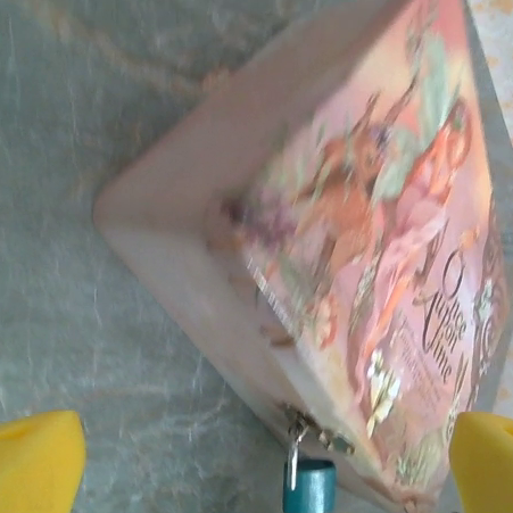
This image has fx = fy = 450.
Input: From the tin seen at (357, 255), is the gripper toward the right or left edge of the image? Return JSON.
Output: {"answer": "left"}
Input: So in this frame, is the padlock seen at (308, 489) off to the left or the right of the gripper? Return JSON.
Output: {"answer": "right"}
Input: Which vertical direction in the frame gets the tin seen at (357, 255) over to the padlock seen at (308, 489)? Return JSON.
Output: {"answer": "down"}
